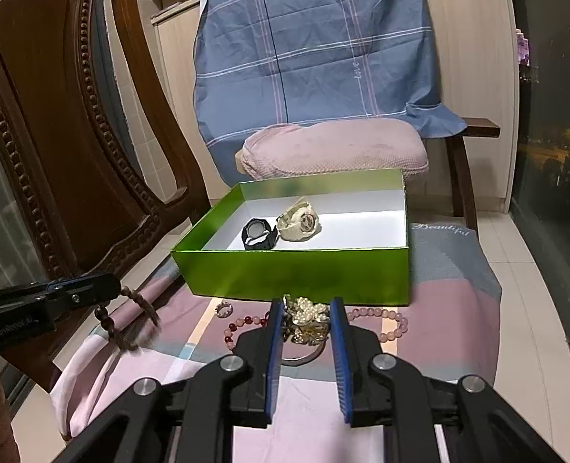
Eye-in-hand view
Q: Along the viewing direction, how far away is the point at <480, 121>?
A: It's 0.773 m away.
Q: What depth would a depth sensor at the camera report for the point at <88, 349>?
A: The point at <88, 349> sits about 0.260 m away.
Q: Estimate depth: the point at <386, 154>.
A: 0.451 m, roughly.
